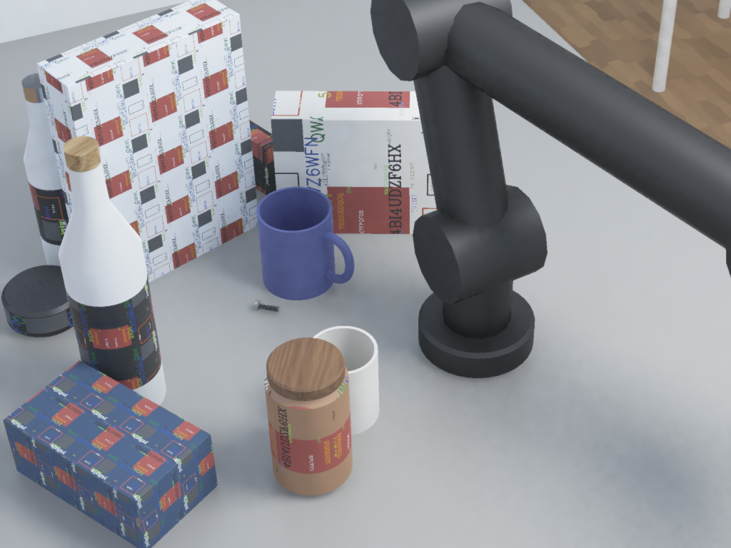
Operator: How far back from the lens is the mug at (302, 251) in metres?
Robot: 1.43
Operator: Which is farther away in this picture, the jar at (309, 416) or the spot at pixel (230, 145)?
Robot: spot at pixel (230, 145)
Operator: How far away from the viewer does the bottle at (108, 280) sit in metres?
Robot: 1.23
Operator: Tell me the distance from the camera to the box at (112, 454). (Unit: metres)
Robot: 1.22
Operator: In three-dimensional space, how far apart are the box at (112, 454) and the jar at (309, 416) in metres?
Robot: 0.18
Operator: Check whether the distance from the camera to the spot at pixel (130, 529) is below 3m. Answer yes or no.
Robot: yes
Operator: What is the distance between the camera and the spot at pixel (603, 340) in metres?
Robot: 1.42
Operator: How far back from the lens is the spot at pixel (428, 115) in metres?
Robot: 1.27
